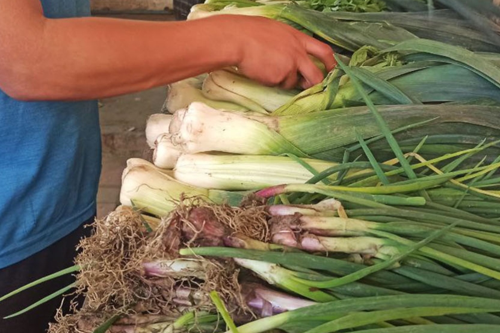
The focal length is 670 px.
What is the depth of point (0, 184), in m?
0.757
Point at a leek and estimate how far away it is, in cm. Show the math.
Pixel: (245, 170)
Opposite edges: (174, 172), (333, 164)
Apparent size = sqrt((333 - 174)^2 + (172 - 164)^2) = 159 px
Actual size: about 16.2 cm
Distance = focal length * actual size / apparent size = 670 * 16.2 / 159 = 68.3 cm
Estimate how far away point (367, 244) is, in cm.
55.1
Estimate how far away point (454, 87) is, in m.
0.742
